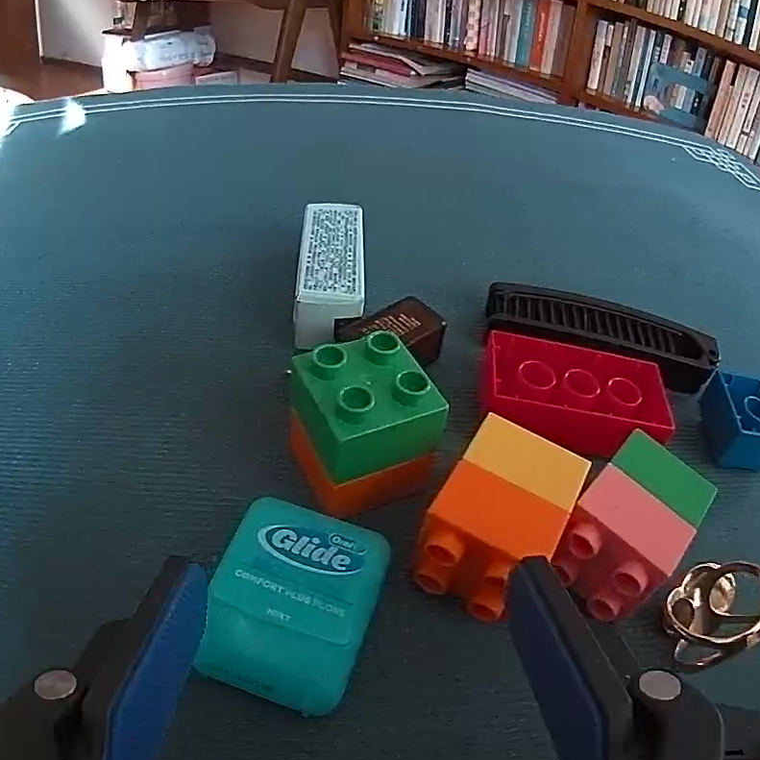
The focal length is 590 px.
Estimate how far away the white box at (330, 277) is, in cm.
20.8
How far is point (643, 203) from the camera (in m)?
0.330
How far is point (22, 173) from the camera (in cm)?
31.0
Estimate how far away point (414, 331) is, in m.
0.193
